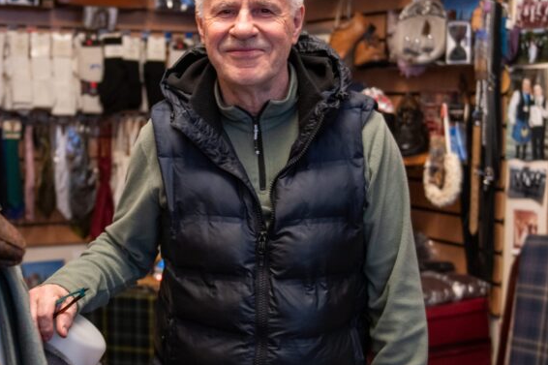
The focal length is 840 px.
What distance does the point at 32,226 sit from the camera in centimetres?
571

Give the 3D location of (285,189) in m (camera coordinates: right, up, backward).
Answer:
(0.02, -0.01, -1.76)

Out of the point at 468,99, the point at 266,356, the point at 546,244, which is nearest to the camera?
the point at 266,356

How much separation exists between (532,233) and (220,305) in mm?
2331

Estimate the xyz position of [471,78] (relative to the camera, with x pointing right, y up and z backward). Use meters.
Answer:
(0.97, 0.51, -4.15)

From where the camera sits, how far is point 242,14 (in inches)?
68.4

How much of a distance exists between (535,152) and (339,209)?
2.26 meters

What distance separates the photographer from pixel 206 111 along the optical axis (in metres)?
1.84

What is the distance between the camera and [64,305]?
146 centimetres

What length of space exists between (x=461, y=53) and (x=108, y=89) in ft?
8.42

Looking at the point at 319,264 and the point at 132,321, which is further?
the point at 132,321

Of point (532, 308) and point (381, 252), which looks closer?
point (381, 252)

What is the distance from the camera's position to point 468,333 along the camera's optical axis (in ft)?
12.7

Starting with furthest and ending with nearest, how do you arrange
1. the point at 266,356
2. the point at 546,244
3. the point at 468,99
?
the point at 468,99, the point at 546,244, the point at 266,356

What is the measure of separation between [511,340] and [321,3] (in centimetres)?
269

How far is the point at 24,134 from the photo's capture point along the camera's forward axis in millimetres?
5503

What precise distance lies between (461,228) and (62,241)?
2.85m

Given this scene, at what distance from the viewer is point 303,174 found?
5.83ft

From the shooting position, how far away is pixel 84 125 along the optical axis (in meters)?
5.73

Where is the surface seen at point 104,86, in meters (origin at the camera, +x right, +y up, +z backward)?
(-1.14, 0.64, -5.61)

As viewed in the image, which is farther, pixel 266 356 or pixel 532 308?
pixel 532 308

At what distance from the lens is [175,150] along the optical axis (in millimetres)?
1827

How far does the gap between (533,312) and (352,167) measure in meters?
1.90
